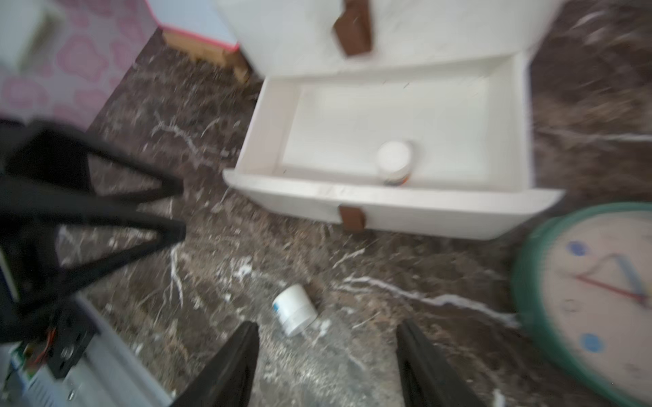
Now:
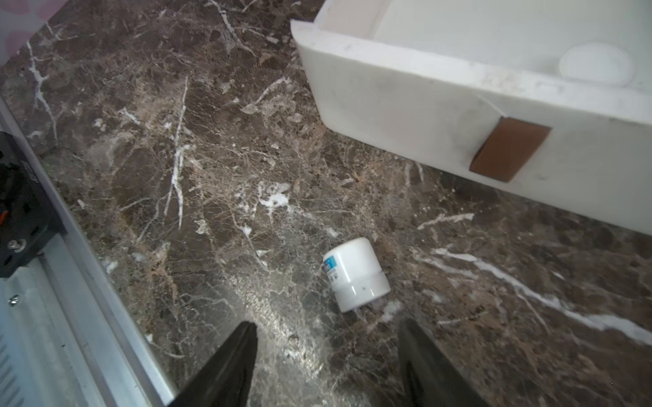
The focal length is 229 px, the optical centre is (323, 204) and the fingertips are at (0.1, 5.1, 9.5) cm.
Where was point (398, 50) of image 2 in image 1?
[279, 181]
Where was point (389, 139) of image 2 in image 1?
[304, 214]
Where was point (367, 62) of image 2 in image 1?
[265, 190]
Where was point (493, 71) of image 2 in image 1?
[323, 186]
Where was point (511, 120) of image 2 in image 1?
[342, 206]
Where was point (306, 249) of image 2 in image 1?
[268, 300]
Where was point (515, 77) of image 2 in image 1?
[333, 188]
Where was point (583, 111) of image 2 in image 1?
[362, 201]
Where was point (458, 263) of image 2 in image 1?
[359, 284]
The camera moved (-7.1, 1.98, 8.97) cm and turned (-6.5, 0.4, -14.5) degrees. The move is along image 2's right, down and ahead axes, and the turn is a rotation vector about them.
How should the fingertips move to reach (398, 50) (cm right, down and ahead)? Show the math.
Same point in image 1: (279, 181)
Lens distortion: small
With the camera's turn undone = (279, 181) rotated by (6.5, -0.4, 14.5) degrees = (287, 144)
Parallax in x = 287 - 398 = -111 px
Pixels from centre = 287 - 323 = -36 px
Depth = (focal length * move right - pixels from centre * move ahead) / parallax = (229 * (-7.1) - (-36) * 8.97) / (-111) = (-1625.9 - (-322.92)) / (-111) = -1302.98 / (-111) = 11.7 cm
Right of the camera ~ 3.9 cm
Down from the camera ~ -7.4 cm
From the fingertips = (right, down, depth) - fingertips = (3.9, -7.4, 11.7) - (0.1, 5.1, 9.5) = (3.8, -12.5, 2.2) cm
Between the fingers? no
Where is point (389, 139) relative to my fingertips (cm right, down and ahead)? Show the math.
Same point in image 1: (304, 214)
Lens distortion: small
With the camera's turn undone = (304, 214) rotated by (6.5, -0.4, 14.5) degrees = (304, 183)
Parallax in x = 304 - 389 = -85 px
Pixels from centre = 304 - 323 = -19 px
Depth = (focal length * move right - pixels from centre * move ahead) / parallax = (229 * (-7.1) - (-19) * 8.97) / (-85) = (-1625.9 - (-170.43)) / (-85) = -1455.47 / (-85) = 17.1 cm
Right of the camera ~ 5.0 cm
Down from the camera ~ -4.5 cm
From the fingertips = (right, down, depth) - fingertips = (5.0, -4.5, 17.1) - (0.1, 5.1, 9.5) = (4.9, -9.6, 7.6) cm
Between the fingers? no
